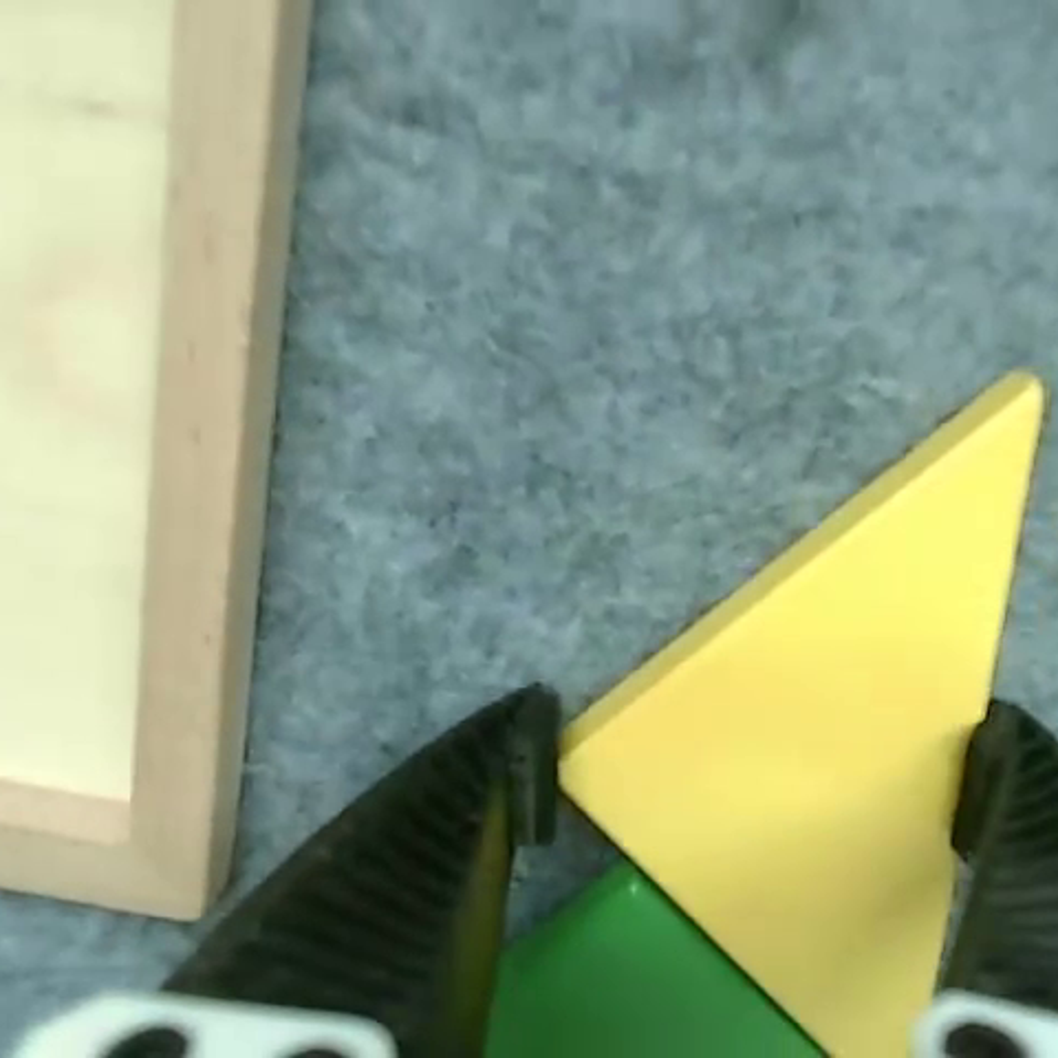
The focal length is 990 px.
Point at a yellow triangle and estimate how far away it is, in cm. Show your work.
Position in the image: (772, 765)
Edges: (649, 661), (974, 722)
Apparent span = √((974 - 649)² + (722 - 661)²) = 331 px
Real span ≈ 3.7 cm
Distance = focal length × real span / apparent span = 990 × 3.7 / 331 = 11.1 cm
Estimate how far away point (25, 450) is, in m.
0.110
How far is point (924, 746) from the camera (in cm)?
11.1
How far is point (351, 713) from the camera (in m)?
0.122
